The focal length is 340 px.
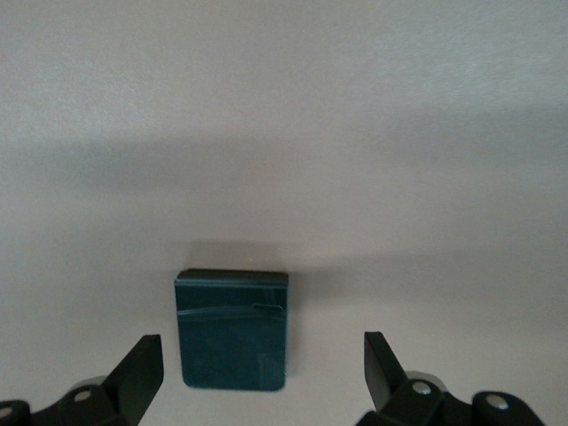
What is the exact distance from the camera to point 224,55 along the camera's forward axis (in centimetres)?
18.8

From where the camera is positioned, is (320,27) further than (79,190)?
No

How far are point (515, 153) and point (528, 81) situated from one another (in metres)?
0.039

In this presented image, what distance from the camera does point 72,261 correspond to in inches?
8.82

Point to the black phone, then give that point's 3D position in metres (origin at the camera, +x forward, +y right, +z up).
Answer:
[233, 329], at (0.214, -0.033, -0.072)

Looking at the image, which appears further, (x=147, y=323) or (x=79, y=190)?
(x=147, y=323)

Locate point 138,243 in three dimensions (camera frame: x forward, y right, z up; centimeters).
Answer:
(22.0, -9.5, -1.9)

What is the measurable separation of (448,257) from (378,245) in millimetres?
45

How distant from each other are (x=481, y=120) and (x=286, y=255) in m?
0.138

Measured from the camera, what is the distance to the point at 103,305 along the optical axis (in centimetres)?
23.3

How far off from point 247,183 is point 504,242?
16.4cm

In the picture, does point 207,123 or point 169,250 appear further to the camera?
point 169,250

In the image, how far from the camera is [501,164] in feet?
0.653

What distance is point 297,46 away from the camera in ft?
0.608

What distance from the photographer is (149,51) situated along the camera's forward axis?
188mm

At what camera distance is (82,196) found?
0.212 meters

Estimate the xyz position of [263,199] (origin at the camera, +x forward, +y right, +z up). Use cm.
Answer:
(21.0, -1.4, 0.9)

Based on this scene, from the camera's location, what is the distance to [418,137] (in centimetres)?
19.6
